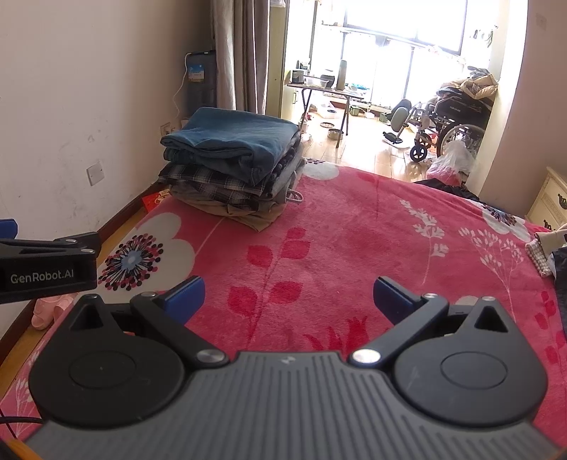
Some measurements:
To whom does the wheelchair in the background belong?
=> Cannot be determined from the photo.
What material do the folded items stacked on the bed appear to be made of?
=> They appear to be made of fabric.
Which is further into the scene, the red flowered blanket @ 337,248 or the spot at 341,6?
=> the spot at 341,6
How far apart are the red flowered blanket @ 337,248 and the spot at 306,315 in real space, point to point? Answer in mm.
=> 178 mm
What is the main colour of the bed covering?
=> The bed covering is mainly pinkish red.
